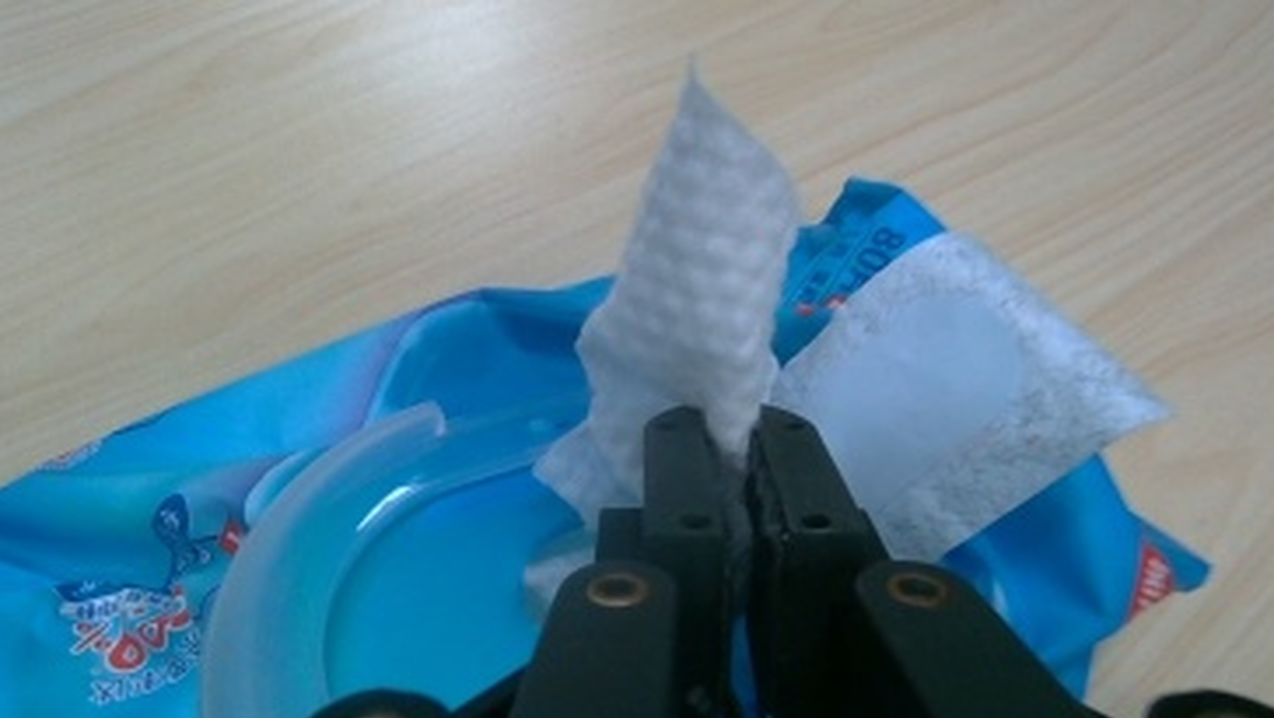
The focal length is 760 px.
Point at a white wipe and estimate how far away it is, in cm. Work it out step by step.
Pixel: (964, 394)
Edges: (873, 278), (1036, 492)
Size in the image = √((1036 − 873)² + (492 − 278)²) = 269 px
Real size ≈ 3.5 cm
Distance = focal length × real size ÷ size in the image = 760 × 3.5 ÷ 269 = 9.9 cm
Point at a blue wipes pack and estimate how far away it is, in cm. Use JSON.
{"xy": [194, 597], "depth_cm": 10.9}
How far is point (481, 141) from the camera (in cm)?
21.7
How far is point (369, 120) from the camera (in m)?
0.216
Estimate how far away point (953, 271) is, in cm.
9.8
